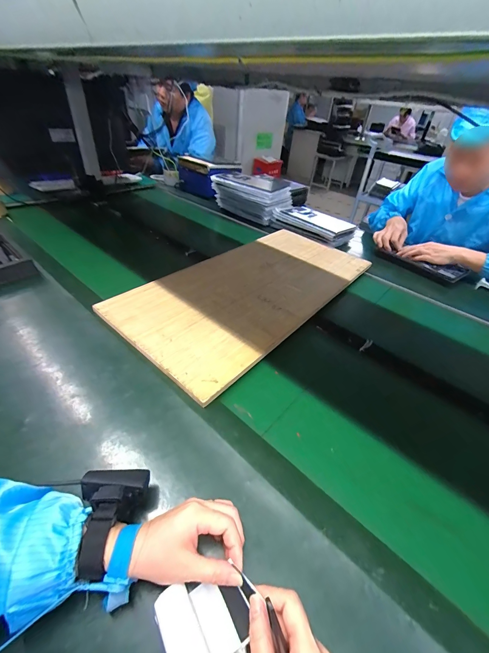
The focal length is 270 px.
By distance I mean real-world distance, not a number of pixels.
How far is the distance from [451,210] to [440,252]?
214mm

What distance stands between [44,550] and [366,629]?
12.42 inches

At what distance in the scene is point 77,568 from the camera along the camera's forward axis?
252mm

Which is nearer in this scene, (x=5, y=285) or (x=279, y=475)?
(x=279, y=475)

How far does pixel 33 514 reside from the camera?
0.264 metres

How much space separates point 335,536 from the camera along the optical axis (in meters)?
0.320

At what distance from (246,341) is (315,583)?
353mm

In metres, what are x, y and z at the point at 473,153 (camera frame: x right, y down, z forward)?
(0.632, -0.476, 0.754)

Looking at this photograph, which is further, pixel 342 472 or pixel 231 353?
pixel 231 353

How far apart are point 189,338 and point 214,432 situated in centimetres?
19.5

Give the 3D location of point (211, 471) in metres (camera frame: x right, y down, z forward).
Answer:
(-0.044, 0.195, 0.367)

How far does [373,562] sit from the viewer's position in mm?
303

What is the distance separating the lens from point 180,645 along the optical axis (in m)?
0.225

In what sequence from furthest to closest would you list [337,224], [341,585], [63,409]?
[337,224] > [63,409] > [341,585]

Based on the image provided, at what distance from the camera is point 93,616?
0.265 meters

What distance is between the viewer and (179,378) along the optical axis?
1.498 ft

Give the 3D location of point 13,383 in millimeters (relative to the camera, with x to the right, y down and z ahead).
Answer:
(-388, 96, 458)

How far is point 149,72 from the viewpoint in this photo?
3.558 feet

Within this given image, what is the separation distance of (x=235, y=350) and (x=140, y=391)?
0.177 meters

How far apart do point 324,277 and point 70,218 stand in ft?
3.544

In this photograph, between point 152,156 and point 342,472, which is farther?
point 152,156

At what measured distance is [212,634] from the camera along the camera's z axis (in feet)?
0.826

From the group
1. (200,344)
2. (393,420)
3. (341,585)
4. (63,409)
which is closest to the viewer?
(341,585)
